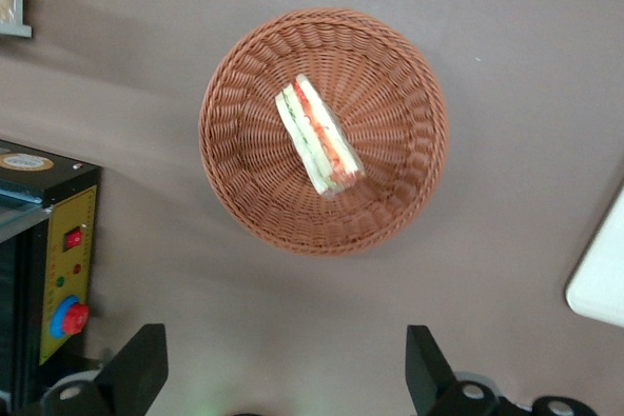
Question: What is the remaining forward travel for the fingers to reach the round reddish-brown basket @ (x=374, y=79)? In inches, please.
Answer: 14.2 inches.

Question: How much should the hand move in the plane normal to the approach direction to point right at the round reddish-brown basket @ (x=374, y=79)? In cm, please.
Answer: Right: 8.0 centimeters, up: 14.1 centimeters.

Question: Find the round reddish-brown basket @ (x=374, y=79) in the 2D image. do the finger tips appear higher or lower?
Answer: Lower.

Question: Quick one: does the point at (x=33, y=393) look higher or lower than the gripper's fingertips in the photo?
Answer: Lower.

